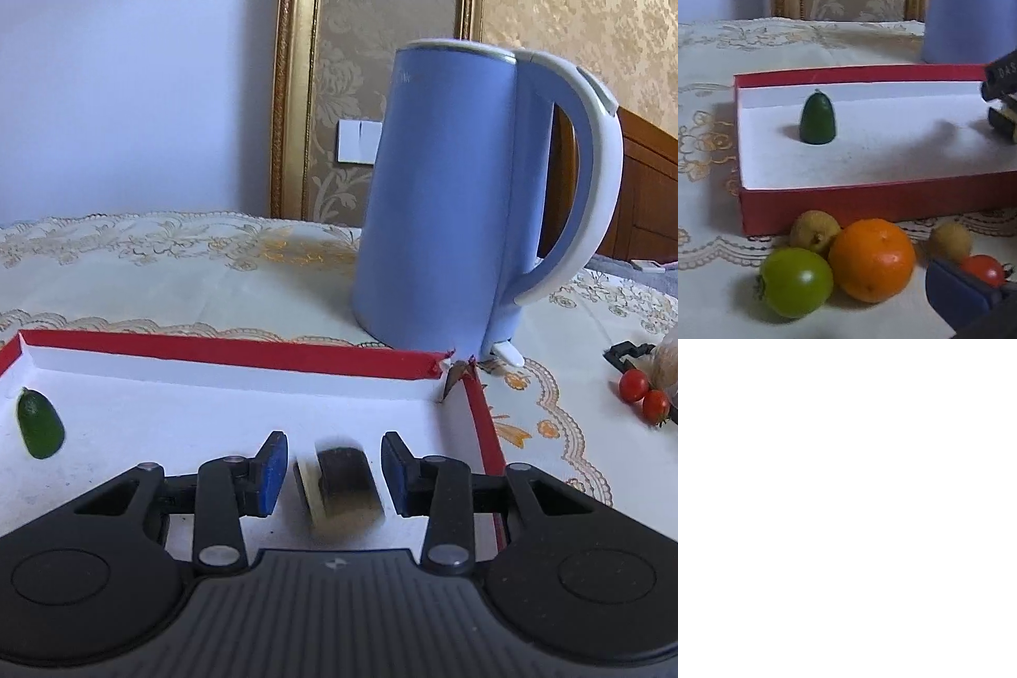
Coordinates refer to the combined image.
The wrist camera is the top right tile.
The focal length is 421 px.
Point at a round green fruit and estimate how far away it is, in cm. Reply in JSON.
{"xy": [798, 280], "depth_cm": 18.7}
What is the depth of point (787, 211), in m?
0.24
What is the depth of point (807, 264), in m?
0.19
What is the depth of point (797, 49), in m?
0.56
